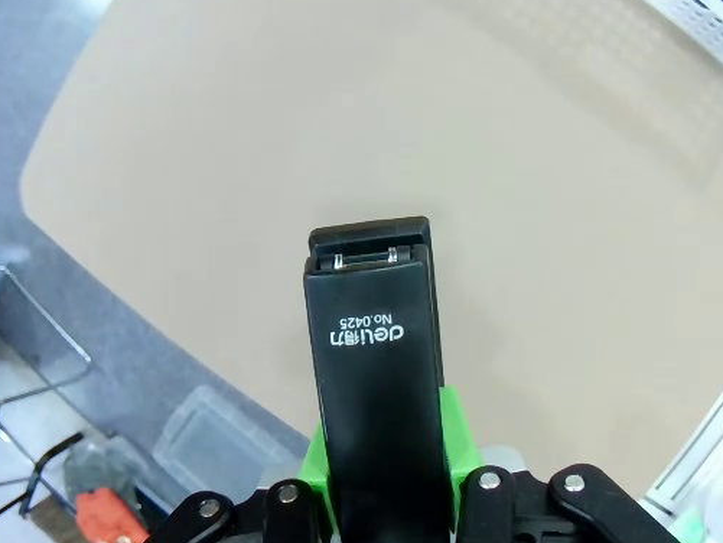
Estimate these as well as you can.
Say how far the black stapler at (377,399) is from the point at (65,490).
164.3 cm
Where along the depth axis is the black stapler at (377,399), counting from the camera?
I'd say 11.7 cm.
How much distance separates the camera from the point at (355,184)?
Its depth is about 36.4 cm.
